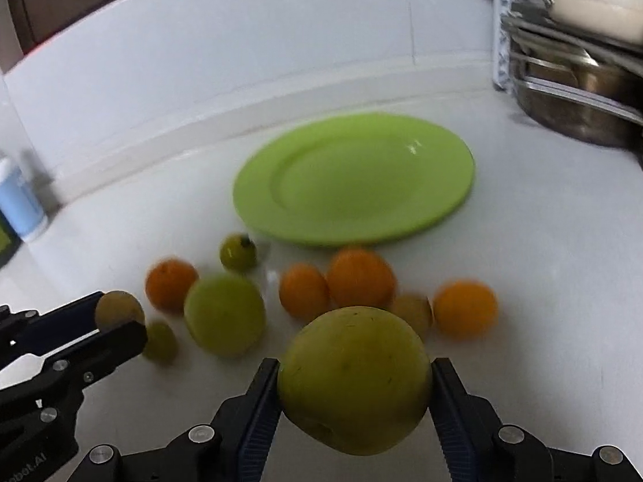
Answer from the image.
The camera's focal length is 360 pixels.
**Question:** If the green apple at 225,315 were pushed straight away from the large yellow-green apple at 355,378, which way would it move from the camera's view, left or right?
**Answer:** left

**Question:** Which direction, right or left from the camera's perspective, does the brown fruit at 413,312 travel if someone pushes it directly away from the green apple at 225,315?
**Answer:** right

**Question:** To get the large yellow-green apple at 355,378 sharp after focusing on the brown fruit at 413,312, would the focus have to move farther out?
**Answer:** no

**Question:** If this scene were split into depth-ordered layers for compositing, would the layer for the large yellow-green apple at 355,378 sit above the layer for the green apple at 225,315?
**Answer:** yes

